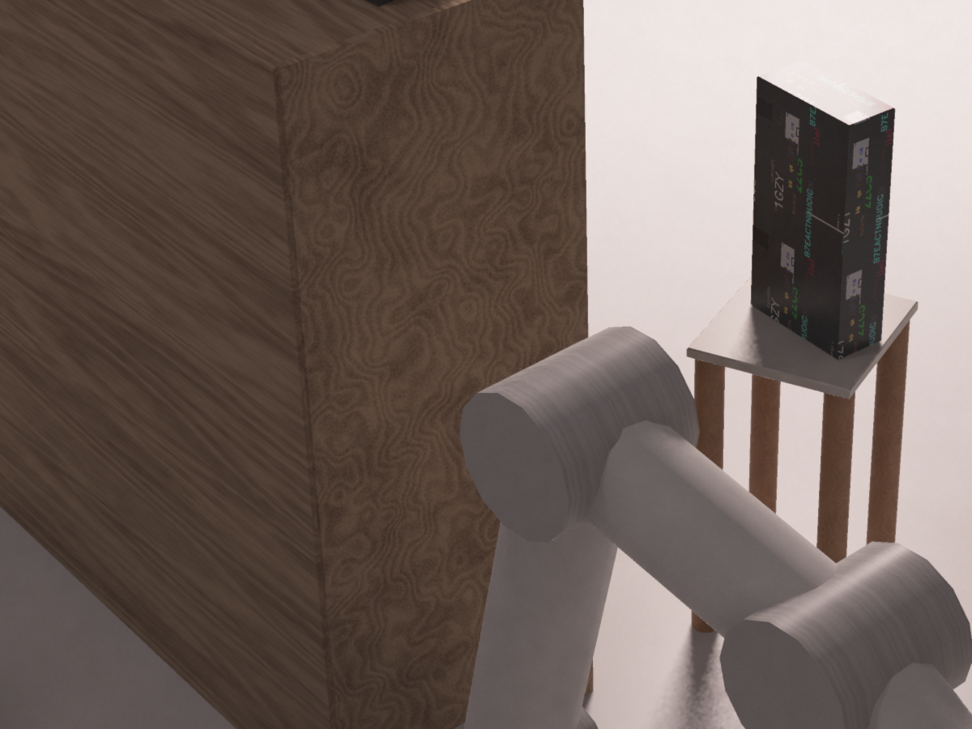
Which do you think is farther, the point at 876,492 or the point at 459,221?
the point at 876,492

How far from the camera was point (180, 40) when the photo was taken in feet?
4.775

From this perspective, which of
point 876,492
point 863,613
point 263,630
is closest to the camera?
point 863,613

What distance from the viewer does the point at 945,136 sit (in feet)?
8.068

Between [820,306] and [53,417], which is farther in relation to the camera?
[53,417]

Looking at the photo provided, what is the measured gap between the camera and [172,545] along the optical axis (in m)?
1.740

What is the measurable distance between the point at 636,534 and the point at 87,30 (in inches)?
19.62

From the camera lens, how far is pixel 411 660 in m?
1.651

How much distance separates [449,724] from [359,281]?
1.211 ft

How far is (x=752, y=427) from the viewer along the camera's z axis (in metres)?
1.852

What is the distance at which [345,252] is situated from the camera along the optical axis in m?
1.465

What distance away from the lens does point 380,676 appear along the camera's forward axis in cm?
163.9

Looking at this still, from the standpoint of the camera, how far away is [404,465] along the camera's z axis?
5.151 ft

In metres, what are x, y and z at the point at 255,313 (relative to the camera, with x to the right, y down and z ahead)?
(-0.137, -0.030, 1.504)

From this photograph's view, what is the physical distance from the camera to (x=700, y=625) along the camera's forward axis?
6.020 feet

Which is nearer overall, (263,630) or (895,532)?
(263,630)

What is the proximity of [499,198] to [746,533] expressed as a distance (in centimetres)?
32.6

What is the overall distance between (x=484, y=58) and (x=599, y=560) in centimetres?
30.2

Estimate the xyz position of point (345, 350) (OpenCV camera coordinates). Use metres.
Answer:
(-0.083, -0.008, 1.497)

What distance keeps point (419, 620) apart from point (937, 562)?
45.9cm

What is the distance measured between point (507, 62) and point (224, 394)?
11.03 inches

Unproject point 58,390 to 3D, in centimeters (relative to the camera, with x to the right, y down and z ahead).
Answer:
(-30.4, 1.9, 180.6)

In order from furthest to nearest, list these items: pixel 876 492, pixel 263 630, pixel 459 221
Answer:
pixel 876 492, pixel 263 630, pixel 459 221
